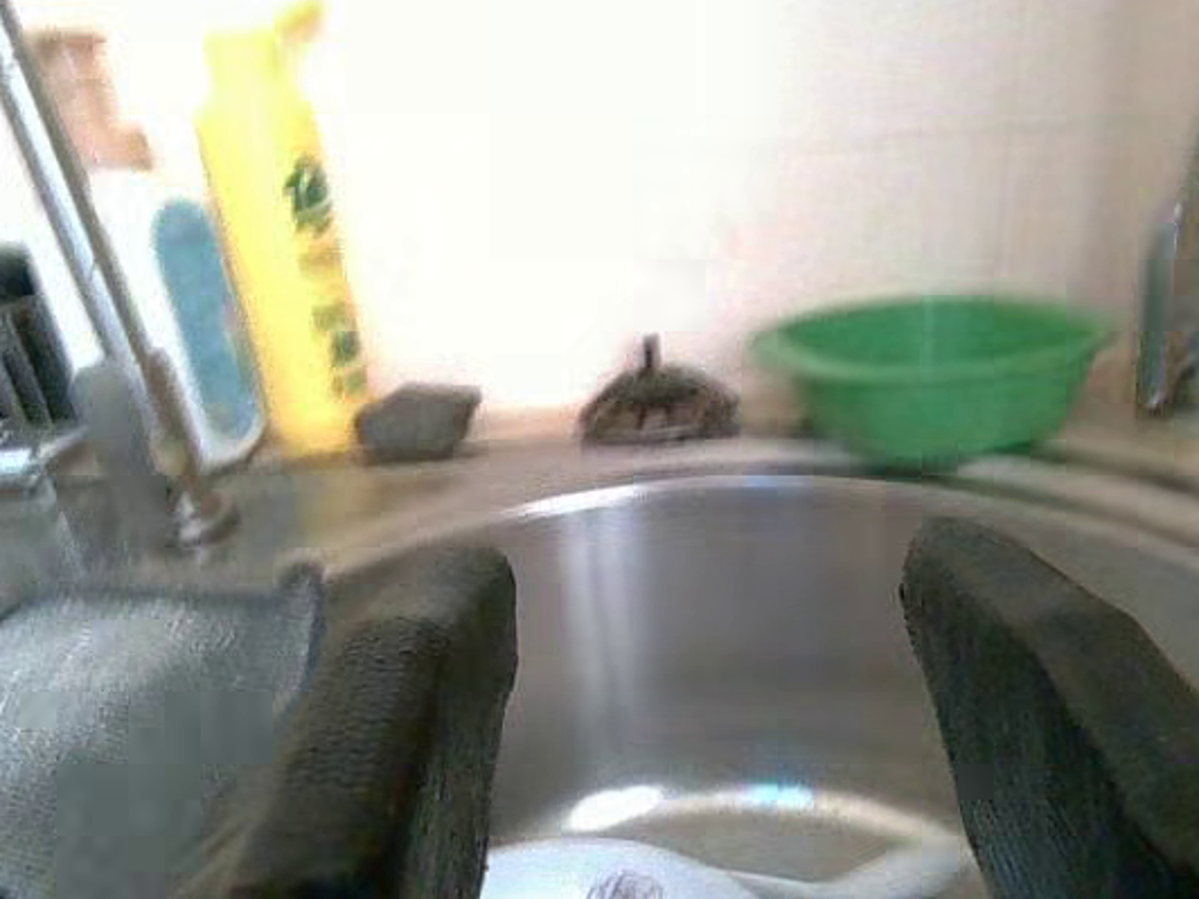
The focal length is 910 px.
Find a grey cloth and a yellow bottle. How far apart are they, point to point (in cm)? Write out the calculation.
Grey cloth: at (116, 708), depth ~ 27.5 cm
Yellow bottle: at (255, 127), depth ~ 39.1 cm
Offset across the image ~ 22.4 cm
Depth offset = 39.1 - 27.5 = 11.6 cm
Straight-line distance = sqrt(offset across the image**2 + depth offset**2) = sqrt(22.4**2 + 11.6**2) = 25.2 cm
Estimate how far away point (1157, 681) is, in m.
0.065
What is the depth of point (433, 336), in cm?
47.2
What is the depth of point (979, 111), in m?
0.441
